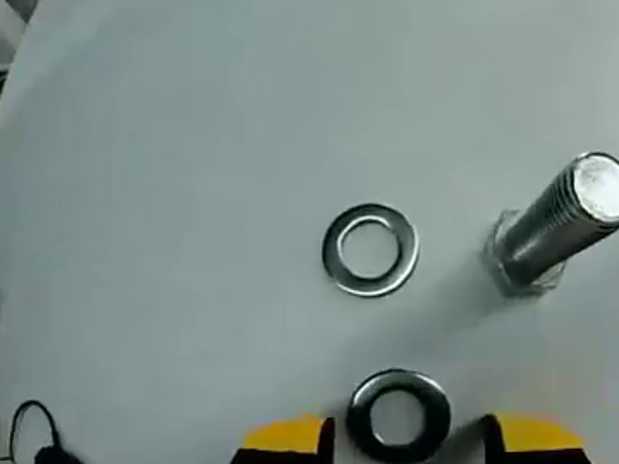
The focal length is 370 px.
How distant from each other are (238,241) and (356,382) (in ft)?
0.24

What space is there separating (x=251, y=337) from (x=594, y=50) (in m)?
0.23

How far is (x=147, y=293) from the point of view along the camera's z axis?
159 millimetres

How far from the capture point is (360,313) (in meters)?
0.13

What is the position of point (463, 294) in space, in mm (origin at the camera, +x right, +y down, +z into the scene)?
(56, 23, 123)

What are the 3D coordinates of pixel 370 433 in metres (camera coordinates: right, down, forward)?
(0.019, 0.073, 0.116)

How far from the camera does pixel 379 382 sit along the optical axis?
12.1 centimetres

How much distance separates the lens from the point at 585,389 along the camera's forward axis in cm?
9.8

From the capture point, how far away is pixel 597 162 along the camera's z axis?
2.37 inches

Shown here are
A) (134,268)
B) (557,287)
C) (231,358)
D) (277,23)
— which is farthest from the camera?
(277,23)

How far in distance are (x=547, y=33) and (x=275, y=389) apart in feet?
0.72

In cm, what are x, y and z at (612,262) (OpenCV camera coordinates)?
(12.0, 1.0, 10.8)

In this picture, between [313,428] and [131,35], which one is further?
[131,35]

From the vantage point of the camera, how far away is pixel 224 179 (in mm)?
164

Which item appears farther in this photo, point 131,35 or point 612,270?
point 131,35

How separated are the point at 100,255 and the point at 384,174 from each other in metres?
0.15

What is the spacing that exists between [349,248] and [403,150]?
47 mm

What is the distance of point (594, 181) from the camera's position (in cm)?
5.9

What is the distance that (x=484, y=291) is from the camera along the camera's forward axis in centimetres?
12.1

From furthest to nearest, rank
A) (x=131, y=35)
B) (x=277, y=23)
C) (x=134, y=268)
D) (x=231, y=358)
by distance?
(x=131, y=35) → (x=277, y=23) → (x=134, y=268) → (x=231, y=358)

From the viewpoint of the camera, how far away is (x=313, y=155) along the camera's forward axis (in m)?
0.15

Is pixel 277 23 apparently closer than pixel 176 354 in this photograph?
No

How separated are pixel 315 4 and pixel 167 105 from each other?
103 millimetres
